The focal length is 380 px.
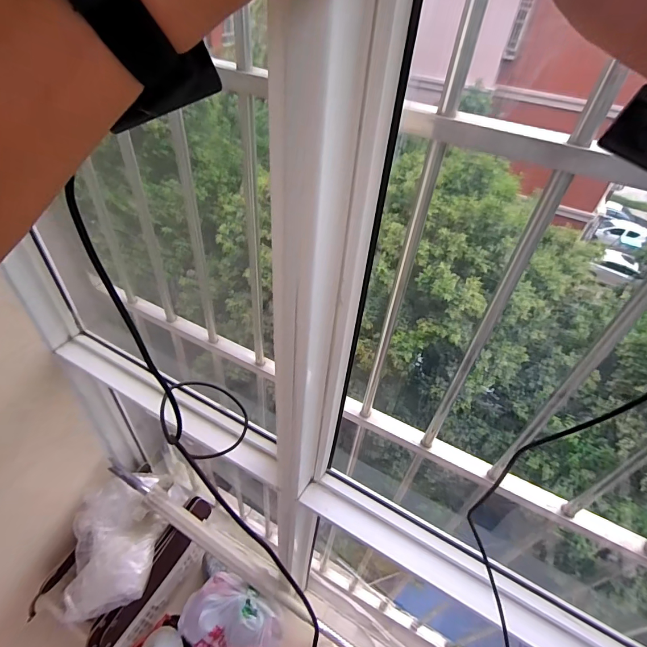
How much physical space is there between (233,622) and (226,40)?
1.30 m

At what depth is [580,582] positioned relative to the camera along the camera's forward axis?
65.6 cm

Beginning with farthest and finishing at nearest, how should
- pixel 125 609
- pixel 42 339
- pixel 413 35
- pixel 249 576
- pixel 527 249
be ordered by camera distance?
pixel 249 576 → pixel 125 609 → pixel 42 339 → pixel 527 249 → pixel 413 35

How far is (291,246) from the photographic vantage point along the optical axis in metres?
0.33

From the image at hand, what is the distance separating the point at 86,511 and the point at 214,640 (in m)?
0.51

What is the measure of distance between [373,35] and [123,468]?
1304 millimetres

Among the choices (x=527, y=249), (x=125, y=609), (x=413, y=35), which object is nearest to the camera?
(x=413, y=35)

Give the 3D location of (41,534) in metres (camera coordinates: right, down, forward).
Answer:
(-0.754, 0.563, 1.006)

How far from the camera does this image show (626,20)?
6.31 inches

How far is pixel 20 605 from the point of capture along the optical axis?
3.343 ft

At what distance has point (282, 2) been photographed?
8.72 inches

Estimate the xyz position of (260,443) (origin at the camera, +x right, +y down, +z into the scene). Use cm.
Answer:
(-12.0, 22.6, 71.2)

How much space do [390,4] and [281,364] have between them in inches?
13.34

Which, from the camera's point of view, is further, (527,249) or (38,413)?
(38,413)

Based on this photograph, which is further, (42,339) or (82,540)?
(82,540)

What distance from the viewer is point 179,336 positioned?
0.88m

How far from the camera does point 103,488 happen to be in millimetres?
1138

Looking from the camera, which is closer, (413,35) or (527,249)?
(413,35)

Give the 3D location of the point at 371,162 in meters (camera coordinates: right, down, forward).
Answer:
(0.038, -0.129, 0.301)

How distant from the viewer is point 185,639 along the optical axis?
1046 millimetres

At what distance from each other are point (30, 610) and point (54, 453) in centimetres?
48.8

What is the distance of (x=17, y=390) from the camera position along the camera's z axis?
32.81 inches

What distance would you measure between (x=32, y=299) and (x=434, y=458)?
2.820 ft
